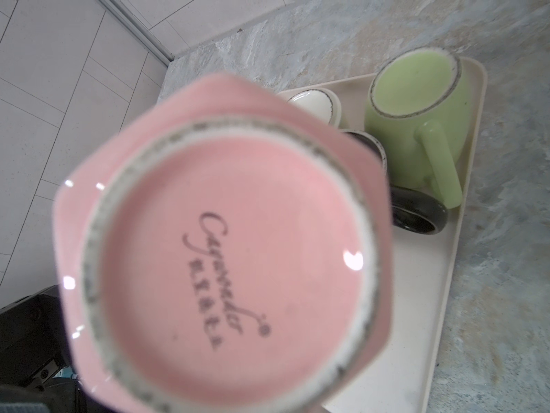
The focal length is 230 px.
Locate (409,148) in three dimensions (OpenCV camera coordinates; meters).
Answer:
(0.107, -0.043, 0.210)

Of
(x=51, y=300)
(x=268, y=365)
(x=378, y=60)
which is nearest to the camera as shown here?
(x=268, y=365)

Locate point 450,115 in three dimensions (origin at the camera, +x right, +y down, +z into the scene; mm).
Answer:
(125, -61, 193)

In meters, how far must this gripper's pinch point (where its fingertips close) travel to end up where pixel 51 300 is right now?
0.16

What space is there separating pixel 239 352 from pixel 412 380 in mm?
251

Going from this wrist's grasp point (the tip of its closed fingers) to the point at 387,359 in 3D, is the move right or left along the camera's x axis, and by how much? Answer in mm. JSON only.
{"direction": "right", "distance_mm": 123}

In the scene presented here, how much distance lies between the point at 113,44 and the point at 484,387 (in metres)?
0.89

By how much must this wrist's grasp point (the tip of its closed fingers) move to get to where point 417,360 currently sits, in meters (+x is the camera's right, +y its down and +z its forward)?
(0.144, 0.077, 0.136)

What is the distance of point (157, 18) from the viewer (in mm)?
587

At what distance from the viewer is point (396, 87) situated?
203mm

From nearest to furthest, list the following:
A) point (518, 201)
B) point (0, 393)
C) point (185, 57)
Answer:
point (0, 393) → point (518, 201) → point (185, 57)

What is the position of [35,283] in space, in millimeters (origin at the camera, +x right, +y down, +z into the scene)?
(-588, 175, 479)

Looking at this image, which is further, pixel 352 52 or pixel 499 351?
pixel 352 52

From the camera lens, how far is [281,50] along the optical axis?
17.52 inches

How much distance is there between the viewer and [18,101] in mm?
443

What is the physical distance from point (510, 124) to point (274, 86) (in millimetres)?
308

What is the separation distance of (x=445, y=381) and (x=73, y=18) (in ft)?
2.92

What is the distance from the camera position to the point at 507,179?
24.5 centimetres

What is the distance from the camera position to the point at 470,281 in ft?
0.76

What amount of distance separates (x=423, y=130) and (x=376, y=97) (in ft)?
0.14

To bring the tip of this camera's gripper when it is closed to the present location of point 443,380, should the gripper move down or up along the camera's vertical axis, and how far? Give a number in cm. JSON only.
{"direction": "down", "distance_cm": 8.7}

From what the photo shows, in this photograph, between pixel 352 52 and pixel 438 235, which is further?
pixel 352 52

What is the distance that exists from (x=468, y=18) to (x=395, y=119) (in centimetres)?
21.1

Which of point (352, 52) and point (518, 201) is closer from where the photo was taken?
point (518, 201)

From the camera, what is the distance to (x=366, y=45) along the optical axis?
36.0cm

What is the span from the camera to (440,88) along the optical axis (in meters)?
0.19

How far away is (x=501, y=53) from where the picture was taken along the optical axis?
0.28 m
